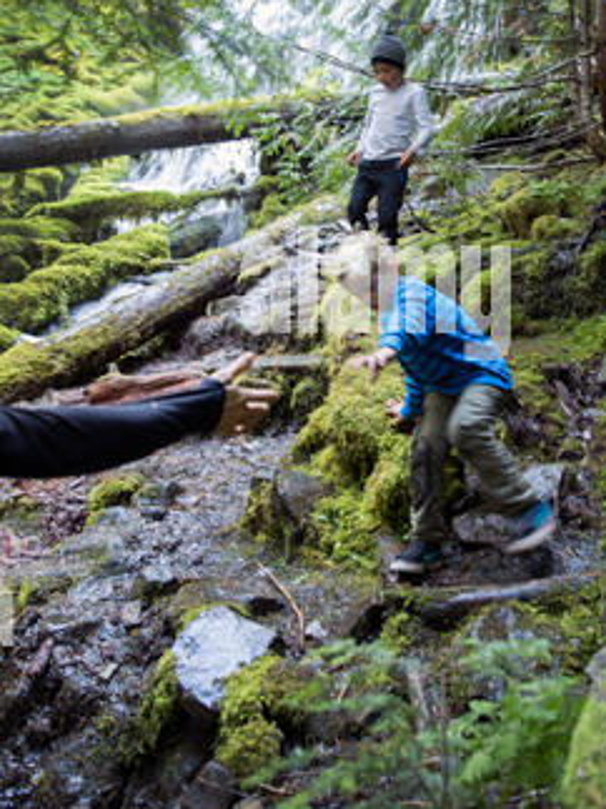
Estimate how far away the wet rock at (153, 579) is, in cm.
358.8
